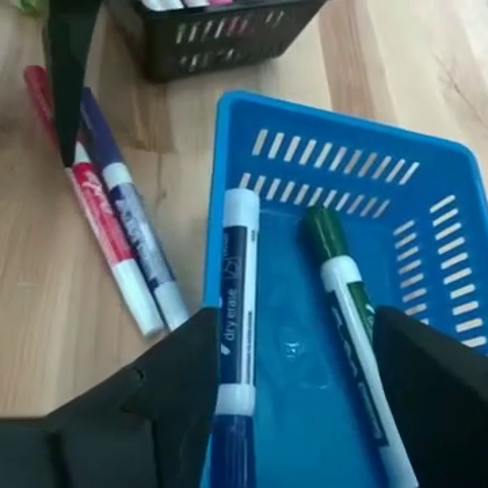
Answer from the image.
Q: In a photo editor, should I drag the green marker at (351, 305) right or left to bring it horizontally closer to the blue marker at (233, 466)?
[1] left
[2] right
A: 1
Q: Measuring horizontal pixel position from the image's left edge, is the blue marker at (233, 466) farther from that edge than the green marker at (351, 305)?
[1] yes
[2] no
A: 2
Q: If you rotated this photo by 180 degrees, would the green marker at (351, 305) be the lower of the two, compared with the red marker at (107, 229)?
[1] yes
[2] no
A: 2
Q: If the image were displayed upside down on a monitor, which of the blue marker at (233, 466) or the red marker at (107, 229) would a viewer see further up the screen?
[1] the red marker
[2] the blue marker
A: 2
